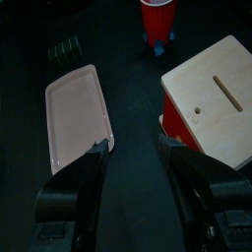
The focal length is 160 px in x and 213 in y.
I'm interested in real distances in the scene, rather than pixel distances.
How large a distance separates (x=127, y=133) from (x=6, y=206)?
11.37 inches

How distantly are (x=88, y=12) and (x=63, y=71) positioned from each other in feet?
0.77

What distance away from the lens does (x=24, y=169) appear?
360 mm

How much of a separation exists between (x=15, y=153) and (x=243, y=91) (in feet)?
1.59

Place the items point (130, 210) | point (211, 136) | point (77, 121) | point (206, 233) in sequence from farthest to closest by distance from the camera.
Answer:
point (77, 121) > point (130, 210) > point (211, 136) > point (206, 233)

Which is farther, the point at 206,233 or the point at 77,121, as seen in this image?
the point at 77,121

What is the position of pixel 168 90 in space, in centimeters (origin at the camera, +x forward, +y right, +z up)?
(25.1, 6.8, 4.3)

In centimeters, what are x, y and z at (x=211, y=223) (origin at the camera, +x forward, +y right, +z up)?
(7.4, 4.1, -3.5)

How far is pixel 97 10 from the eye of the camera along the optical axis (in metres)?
0.58

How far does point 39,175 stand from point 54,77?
9.08 inches

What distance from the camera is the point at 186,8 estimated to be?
52.1cm

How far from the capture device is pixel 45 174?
1.143 feet

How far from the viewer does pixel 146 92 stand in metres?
0.40

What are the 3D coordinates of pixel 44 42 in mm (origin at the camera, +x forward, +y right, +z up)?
(545, -292, 220)

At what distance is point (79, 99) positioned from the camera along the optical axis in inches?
16.46

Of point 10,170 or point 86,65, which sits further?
point 86,65

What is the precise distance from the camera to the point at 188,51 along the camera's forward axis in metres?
0.44

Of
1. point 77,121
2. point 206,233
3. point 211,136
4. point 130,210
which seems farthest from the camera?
point 77,121

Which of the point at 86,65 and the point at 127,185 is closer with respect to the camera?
the point at 127,185

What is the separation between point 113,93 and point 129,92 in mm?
42

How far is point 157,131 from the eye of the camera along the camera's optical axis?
1.168 ft

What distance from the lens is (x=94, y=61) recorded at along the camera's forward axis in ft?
1.55

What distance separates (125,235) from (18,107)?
39.5cm
